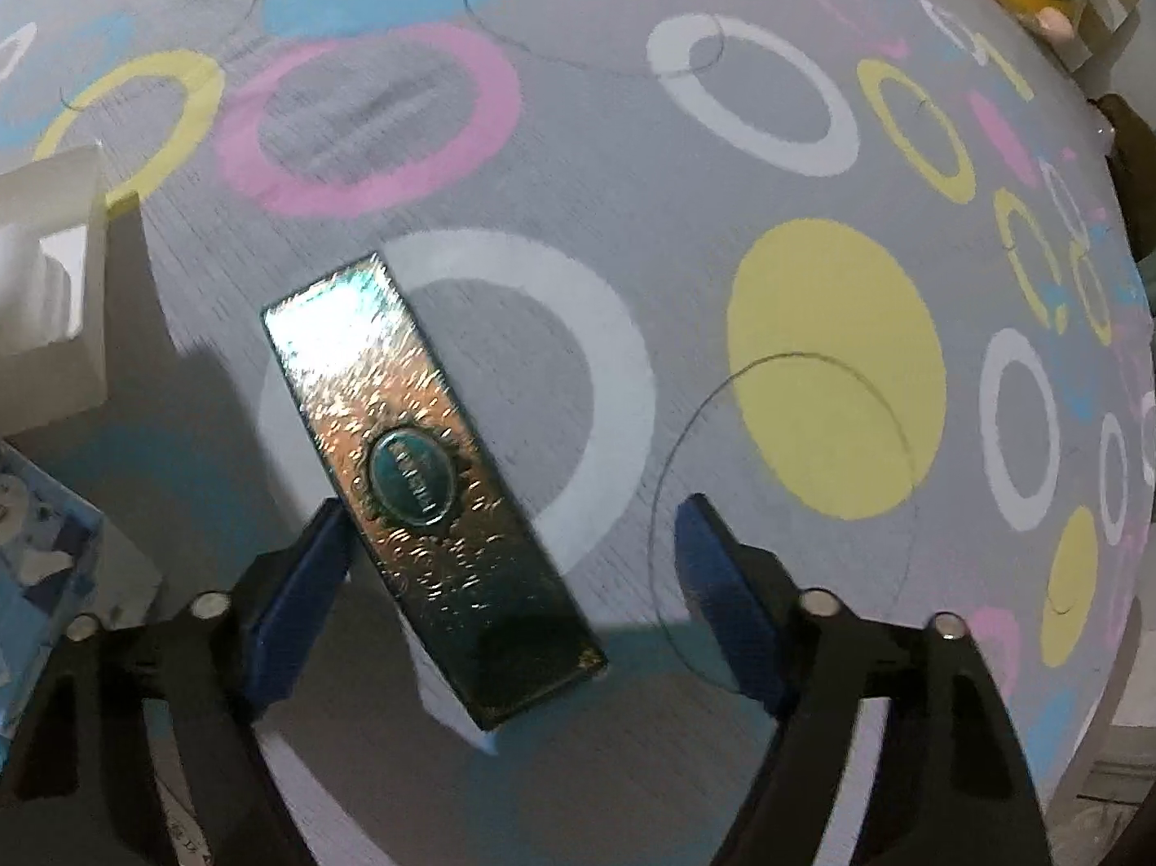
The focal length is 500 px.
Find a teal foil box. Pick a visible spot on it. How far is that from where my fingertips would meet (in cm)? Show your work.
Where the fingertips would meet: at (521, 514), depth ≈ 12.9 cm
Teal foil box: at (421, 489), depth ≈ 12.2 cm
Forward = object depth − fingertip depth = 12.2 − 12.9 = -0.7 cm
Right of the fingertips ≈ -2.5 cm
Down from the fingertips ≈ -0.8 cm
Total distance = √(forward² + right² + down²) = √((-0.7)² + (-2.5)² + (-0.8)²) = 2.7 cm
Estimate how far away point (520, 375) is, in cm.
13.3
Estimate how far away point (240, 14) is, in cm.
15.8
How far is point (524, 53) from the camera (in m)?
0.163
